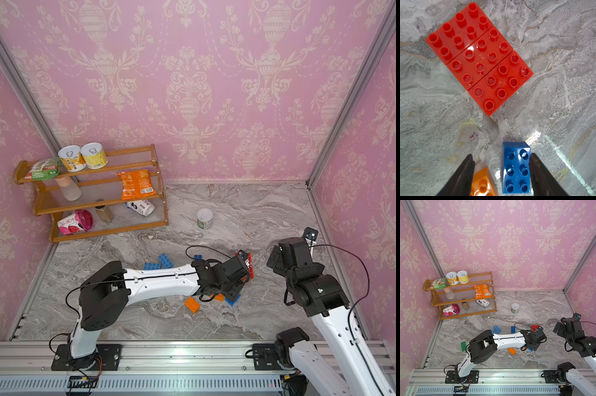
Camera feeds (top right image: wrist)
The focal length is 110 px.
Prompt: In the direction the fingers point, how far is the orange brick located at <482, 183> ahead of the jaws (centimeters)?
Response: 0.7 centimeters.

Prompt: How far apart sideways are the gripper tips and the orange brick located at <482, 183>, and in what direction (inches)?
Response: 0.9 inches left.

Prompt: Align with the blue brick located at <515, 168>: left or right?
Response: Right.

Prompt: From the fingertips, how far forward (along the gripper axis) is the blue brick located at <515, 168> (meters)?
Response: 0.017 meters.

